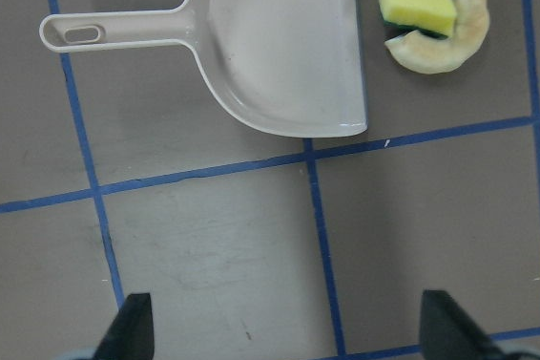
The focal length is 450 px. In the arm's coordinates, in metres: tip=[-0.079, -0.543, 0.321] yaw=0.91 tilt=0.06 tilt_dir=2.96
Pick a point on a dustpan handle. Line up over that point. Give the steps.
Dustpan handle: pixel (117, 30)
Where the gripper would land: (279, 175)
Gap right in the image ≈ -0.141 m
Gap up in the image ≈ 0.141 m
Image right, in the arm's axes = (cos(yaw), sin(yaw)) = (cos(0.91), sin(0.91)) = (0.614, 0.790)
Image up, in the arm's axes = (-sin(yaw), cos(yaw)) = (-0.790, 0.614)
Move = gap right × image right + gap up × image up = -0.141 × (0.614, 0.790) + 0.141 × (-0.790, 0.614) = (-0.198, -0.025) m
Goal = tip + move = (-0.079, -0.543) + (-0.198, -0.025) = (-0.277, -0.568) m
Length of the move = √((-0.198)² + (-0.025)²) = 0.200 m
Lined up already (within 0.02 m)? 0.200 ≥ 0.02, so no
